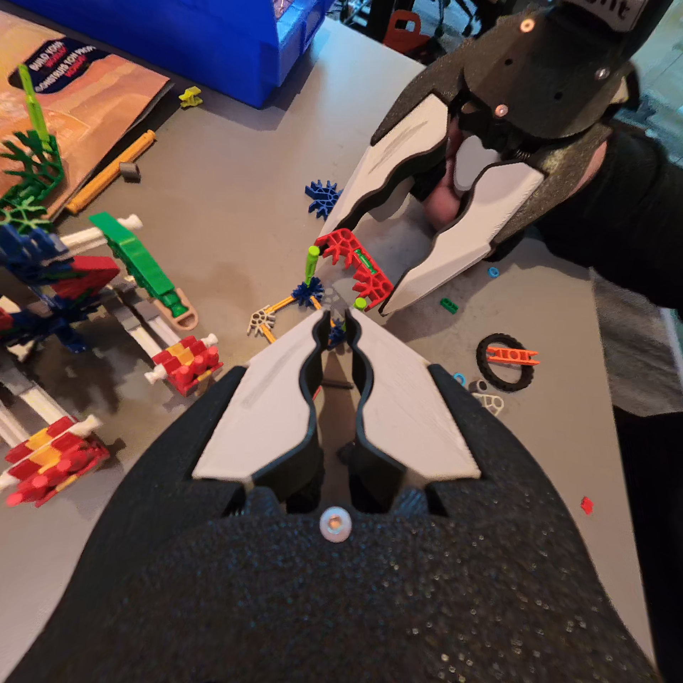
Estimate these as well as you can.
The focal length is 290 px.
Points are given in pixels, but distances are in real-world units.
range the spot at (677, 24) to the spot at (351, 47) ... 3.972 m
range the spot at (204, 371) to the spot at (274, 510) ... 0.084 m
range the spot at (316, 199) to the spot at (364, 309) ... 0.130 m
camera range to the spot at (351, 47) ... 0.337 m
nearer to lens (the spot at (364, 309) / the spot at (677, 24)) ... the spot at (364, 309)
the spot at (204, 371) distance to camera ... 0.124 m
